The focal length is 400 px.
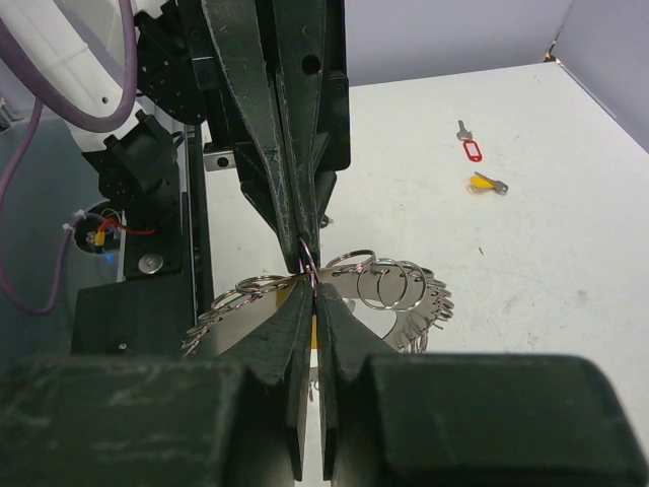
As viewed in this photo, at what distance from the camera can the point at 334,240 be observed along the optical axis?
0.53 metres

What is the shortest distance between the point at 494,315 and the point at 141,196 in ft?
1.43

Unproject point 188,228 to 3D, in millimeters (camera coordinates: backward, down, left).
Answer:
(-533, -18, 179)

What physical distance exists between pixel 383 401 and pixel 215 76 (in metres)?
0.18

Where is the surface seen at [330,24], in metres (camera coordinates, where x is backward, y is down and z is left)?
(-0.181, -0.099, -0.004)

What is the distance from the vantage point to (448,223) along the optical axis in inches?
21.50

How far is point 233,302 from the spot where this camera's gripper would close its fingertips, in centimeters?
3.8

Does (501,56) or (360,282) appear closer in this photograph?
(360,282)

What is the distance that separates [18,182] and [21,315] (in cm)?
23.1

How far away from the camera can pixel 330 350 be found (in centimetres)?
8.5

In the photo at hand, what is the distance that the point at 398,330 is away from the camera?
0.609ft

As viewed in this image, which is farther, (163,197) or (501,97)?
(501,97)

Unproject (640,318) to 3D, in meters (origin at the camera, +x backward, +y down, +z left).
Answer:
(-0.466, 0.090, -0.375)

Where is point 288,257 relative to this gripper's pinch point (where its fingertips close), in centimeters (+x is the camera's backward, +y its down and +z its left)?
(-0.5, -1.3, 1.0)

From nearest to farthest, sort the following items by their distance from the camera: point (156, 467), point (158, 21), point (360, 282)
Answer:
point (156, 467) < point (360, 282) < point (158, 21)

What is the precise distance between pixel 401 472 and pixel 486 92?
81.0 cm

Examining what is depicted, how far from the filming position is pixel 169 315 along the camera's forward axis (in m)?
0.46

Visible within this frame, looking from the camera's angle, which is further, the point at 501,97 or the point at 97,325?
the point at 501,97

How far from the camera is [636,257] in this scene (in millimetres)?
518

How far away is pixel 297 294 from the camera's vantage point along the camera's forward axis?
0.420 feet

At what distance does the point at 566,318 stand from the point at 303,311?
1.514 feet

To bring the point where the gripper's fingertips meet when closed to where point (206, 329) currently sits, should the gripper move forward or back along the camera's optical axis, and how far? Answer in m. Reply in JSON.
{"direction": "forward", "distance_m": 0.024}

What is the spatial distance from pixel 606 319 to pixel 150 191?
558 millimetres

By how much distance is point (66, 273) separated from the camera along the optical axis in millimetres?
492

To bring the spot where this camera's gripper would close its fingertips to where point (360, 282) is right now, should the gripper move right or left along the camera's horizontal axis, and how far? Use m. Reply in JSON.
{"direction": "right", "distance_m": 0.019}

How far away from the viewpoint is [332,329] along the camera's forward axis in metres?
0.10

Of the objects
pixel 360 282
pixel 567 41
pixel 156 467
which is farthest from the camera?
pixel 567 41
